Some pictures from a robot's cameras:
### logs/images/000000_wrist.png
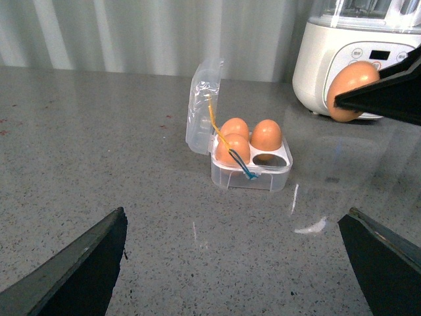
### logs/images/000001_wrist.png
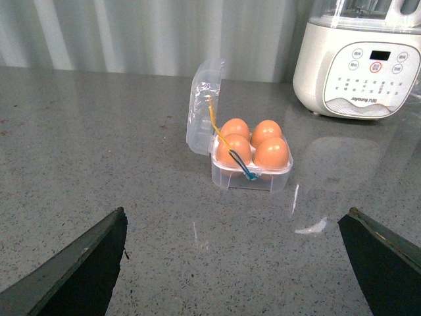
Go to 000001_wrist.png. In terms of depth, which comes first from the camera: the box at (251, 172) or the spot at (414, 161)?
box at (251, 172)
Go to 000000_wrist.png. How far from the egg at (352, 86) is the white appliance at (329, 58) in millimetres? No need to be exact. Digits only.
285
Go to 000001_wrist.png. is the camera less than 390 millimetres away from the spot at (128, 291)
Yes
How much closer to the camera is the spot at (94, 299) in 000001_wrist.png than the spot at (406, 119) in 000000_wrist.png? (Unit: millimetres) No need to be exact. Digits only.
119
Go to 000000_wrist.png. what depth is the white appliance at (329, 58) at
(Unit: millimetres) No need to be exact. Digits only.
459
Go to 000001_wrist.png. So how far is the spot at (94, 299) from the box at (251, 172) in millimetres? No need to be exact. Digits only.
242
